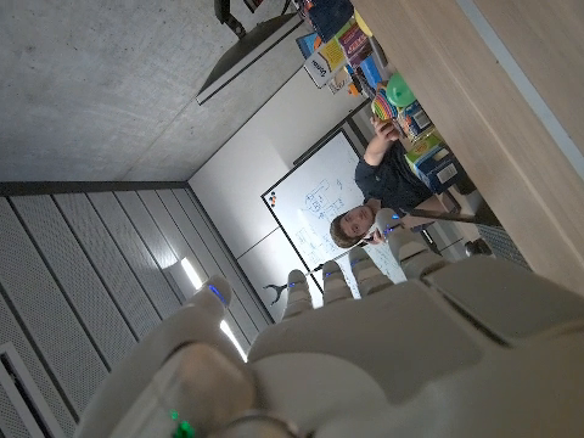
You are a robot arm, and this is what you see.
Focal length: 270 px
> Say the depth of point (207,161).
a) 2.6 m
b) 4.2 m
a
> What depth does the camera see point (63,127) at?
a) 1.2 m
b) 2.3 m
a
> Find the distance between point (230,218) and the camera.
a) 3.8 m
b) 2.6 m
b
> How far into the scene is point (191,191), counting from the camera?
a) 7.0 m
b) 11.5 m
c) 4.3 m
d) 2.6 m
d
> Check whether the distance from the camera to point (170,215) exceeds 1.6 m.
a) No
b) Yes
b
> What's the z-distance of point (431,129) from the camera?
a) 0.4 m
b) 1.0 m
c) 0.5 m
d) 0.7 m
d
> Estimate the camera's range to point (242,90).
a) 3.9 m
b) 7.4 m
c) 2.0 m
c
